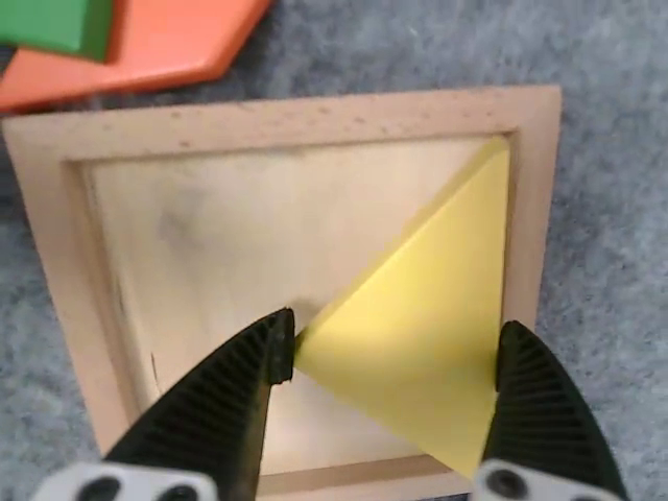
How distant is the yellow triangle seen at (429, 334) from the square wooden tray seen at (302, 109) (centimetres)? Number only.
6.2
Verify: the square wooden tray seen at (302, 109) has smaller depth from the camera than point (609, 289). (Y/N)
Y
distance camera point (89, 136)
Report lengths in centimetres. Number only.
11.0
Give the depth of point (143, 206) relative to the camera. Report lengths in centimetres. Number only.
11.9
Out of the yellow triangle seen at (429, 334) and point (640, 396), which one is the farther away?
point (640, 396)
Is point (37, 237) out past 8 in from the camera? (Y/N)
N
